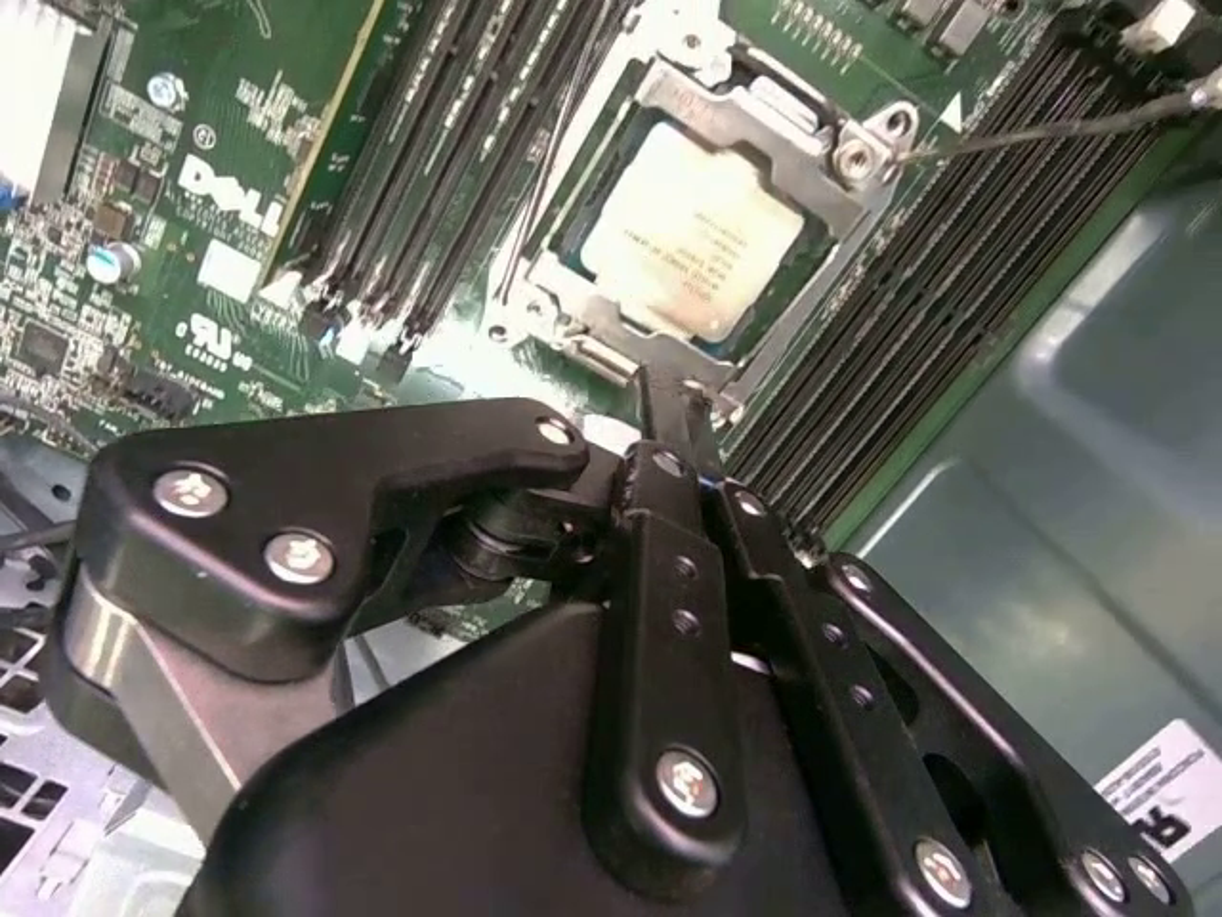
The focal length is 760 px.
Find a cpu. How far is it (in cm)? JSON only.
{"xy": [692, 239], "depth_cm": 18.4}
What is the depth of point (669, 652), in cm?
7.6
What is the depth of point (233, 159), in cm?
18.2
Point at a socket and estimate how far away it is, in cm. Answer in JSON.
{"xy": [755, 106], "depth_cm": 17.3}
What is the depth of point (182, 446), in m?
0.073
